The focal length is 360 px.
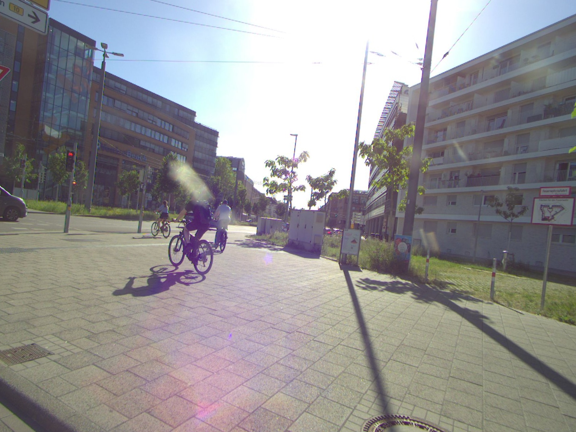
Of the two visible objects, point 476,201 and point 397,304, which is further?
point 476,201

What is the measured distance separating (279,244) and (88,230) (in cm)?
955

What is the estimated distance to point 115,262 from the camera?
321 inches

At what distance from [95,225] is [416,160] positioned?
1767 cm

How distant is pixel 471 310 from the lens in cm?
708

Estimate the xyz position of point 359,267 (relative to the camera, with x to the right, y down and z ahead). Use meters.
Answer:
(2.44, 1.73, 12.41)

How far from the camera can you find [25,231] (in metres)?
13.1

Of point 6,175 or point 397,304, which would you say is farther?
point 6,175

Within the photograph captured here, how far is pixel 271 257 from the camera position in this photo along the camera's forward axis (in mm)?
12566

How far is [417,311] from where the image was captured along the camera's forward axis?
255 inches

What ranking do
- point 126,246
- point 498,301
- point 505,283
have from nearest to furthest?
1. point 498,301
2. point 126,246
3. point 505,283

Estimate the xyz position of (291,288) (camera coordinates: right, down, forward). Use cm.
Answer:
(7, 143, 728)

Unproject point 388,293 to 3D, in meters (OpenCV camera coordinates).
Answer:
(2.20, 1.65, 7.89)

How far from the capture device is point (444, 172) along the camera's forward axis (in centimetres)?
4405

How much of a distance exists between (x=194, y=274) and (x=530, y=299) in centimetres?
831

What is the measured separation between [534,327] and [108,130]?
79808 mm

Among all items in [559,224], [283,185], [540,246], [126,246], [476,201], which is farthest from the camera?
[476,201]

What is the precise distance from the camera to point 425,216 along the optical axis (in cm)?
4553

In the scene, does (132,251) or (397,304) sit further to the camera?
(132,251)

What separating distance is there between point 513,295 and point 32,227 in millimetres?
17646

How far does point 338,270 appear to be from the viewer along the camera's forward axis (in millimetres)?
11046

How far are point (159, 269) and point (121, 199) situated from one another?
76782 millimetres

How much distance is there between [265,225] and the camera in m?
26.7
